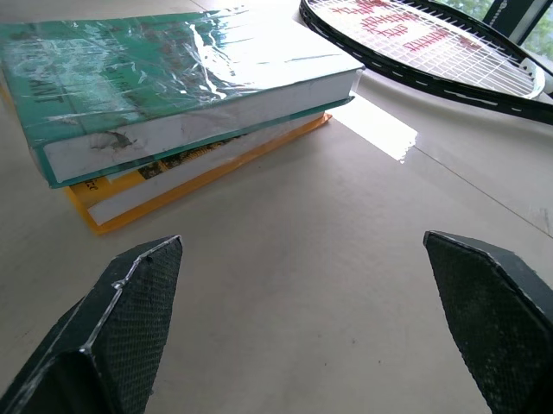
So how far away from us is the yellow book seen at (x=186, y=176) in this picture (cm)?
The distance from the camera to the yellow book seen at (x=186, y=176) is 21.7 centimetres.
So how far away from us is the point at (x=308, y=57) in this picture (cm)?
The distance from the camera to the point at (x=308, y=57) is 25.5 centimetres.
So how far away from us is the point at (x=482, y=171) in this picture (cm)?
The distance from the camera to the point at (x=482, y=171) is 29.8 centimetres.
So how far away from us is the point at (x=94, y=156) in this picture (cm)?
The distance from the camera to the point at (x=94, y=156) is 16.7 centimetres.
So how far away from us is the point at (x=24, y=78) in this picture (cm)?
The distance from the camera to the point at (x=24, y=78) is 18.1 centimetres.
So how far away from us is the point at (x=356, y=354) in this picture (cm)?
The distance from the camera to the point at (x=356, y=354) is 16.8 centimetres.
